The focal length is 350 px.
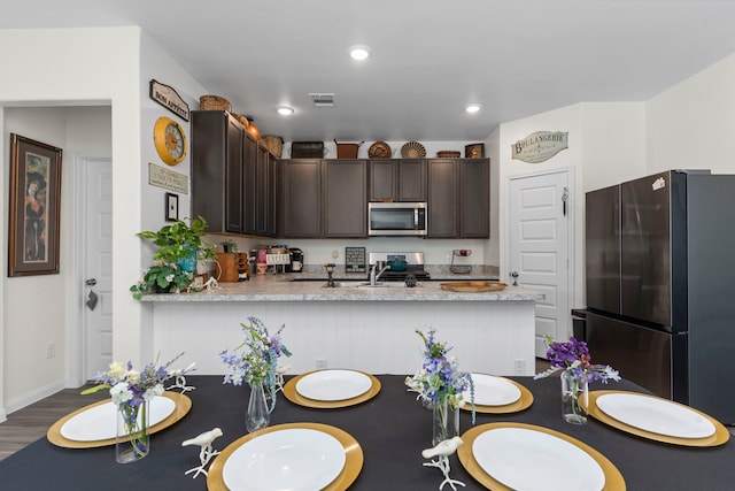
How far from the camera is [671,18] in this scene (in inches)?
83.4

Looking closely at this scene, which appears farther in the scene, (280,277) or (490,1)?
(280,277)

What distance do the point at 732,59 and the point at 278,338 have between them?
12.1 ft

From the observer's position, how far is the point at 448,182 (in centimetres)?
424

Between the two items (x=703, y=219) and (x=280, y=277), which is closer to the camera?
(x=703, y=219)

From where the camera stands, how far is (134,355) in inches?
84.4

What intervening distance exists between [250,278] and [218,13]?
2.16 meters

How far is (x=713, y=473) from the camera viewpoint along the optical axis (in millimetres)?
714

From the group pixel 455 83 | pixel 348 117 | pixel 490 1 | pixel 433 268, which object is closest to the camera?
pixel 490 1

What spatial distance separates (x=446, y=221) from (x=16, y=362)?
13.5 ft

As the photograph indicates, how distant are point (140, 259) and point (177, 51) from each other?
57.7 inches

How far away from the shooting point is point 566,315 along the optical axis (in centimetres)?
347

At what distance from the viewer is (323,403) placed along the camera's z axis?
40.3 inches

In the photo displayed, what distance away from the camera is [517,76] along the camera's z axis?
2.83 metres

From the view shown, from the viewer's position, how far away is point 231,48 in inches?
94.7

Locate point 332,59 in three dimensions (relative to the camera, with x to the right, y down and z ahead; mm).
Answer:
(-256, -1360, 2549)

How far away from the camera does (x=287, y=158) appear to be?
14.8 feet

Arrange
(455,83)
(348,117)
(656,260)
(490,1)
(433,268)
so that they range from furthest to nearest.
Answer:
(433,268), (348,117), (455,83), (656,260), (490,1)

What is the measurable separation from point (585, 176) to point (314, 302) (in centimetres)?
290

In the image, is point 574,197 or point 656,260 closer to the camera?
point 656,260

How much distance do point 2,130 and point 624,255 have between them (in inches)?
178

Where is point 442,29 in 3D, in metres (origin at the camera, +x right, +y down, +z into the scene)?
(0.48, -1.37, 2.21)

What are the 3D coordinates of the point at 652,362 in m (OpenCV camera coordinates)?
(1.96, 0.80, 2.39)
